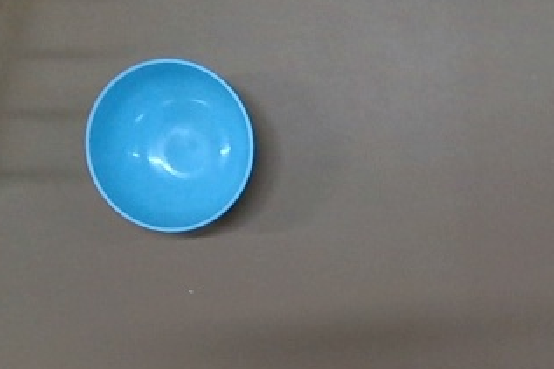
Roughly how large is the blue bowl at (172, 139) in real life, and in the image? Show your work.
Real span ≈ 13.8 cm
Opposite edges: (169, 60), (169, 231)
Span in pixels = 231 - 60 = 171 px
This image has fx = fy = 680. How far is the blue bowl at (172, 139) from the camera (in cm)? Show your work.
Distance = focal length * real span / span in pixels = 680 * 13.8 / 171 = 54.9 cm
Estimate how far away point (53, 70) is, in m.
0.580
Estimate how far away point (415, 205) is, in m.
0.576
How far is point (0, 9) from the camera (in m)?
0.577
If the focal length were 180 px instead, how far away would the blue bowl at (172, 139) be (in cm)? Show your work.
Distance = focal length * real span / span in pixels = 180 * 13.8 / 171 = 14.5 cm
